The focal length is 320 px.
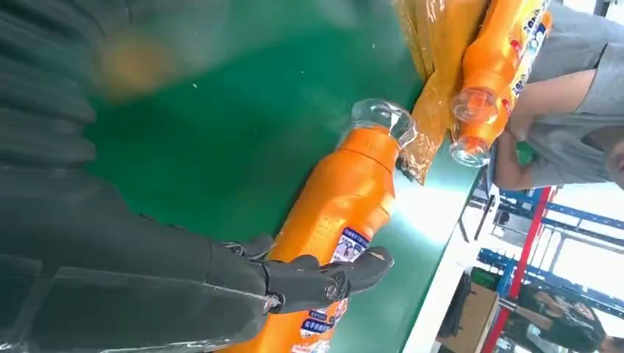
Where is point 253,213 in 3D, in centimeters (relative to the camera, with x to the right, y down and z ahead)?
(-4.7, 2.8, 25.4)

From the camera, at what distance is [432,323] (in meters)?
0.723

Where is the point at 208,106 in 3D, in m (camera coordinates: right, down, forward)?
(-0.066, -0.046, 0.201)

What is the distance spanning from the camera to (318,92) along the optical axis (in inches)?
10.66

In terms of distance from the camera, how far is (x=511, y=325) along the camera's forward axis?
304.5 cm

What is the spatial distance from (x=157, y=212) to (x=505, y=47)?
1.544 ft

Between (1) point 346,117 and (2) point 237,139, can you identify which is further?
(1) point 346,117

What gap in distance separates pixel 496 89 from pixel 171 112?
0.432 meters

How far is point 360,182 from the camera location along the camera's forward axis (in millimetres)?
234

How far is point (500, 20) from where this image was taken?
0.428 meters

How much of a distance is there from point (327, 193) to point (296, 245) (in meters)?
0.045

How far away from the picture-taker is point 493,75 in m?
0.437

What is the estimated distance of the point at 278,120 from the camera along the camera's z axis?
247 millimetres

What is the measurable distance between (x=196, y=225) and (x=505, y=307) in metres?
2.403

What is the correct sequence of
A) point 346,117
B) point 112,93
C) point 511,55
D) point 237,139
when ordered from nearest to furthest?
point 112,93 < point 237,139 < point 346,117 < point 511,55

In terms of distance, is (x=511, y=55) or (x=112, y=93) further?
(x=511, y=55)

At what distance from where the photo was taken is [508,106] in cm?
51.3

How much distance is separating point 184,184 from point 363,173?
0.125 m

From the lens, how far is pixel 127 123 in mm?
169

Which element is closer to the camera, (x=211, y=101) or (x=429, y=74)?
(x=211, y=101)

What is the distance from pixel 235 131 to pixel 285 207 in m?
0.088

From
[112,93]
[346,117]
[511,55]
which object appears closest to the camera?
[112,93]

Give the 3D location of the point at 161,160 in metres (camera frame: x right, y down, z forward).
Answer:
(-0.089, -0.011, 0.188)
